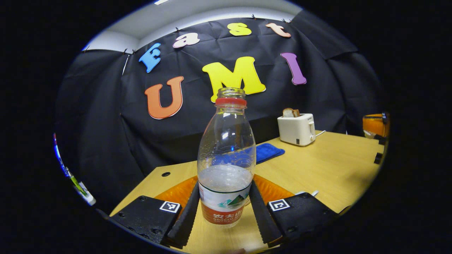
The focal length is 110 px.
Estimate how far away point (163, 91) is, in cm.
59.8
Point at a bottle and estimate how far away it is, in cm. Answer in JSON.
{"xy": [226, 152], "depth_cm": 9.0}
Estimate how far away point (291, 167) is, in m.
0.323
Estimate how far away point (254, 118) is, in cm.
62.0
